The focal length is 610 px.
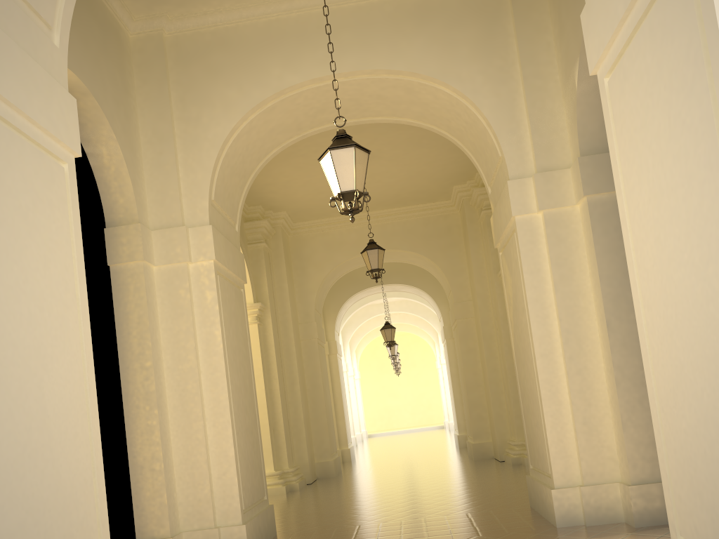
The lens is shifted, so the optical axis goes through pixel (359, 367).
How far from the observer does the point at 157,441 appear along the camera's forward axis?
6.89 meters

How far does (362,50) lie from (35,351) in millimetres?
5698

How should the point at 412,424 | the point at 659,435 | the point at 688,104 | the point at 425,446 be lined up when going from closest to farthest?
the point at 688,104 → the point at 659,435 → the point at 425,446 → the point at 412,424

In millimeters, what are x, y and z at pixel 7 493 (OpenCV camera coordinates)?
(-1799, 645, 3142)

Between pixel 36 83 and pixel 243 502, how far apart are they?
193 inches

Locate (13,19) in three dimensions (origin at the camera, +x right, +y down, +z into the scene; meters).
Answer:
(-2.11, -2.13, 3.76)

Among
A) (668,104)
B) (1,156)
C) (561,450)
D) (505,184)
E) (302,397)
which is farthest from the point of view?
(302,397)

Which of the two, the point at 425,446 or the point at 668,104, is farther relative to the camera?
the point at 425,446

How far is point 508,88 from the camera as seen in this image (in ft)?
23.8

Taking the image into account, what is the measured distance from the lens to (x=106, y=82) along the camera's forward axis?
668cm

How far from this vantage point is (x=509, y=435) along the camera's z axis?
1433cm

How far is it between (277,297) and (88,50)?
880 cm

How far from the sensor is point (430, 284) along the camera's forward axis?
20.2 meters

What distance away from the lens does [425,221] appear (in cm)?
1582

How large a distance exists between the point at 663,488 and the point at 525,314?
369 centimetres

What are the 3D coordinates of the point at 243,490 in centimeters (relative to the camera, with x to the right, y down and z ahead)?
(-139, 149, 741)

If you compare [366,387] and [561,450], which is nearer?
[561,450]

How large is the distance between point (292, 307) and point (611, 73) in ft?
38.8

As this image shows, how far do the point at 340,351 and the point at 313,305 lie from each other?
211 inches

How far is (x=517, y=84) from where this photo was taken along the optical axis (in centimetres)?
724

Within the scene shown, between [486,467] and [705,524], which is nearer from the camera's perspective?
[705,524]

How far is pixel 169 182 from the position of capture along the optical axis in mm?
7388

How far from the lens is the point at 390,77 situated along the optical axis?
298 inches
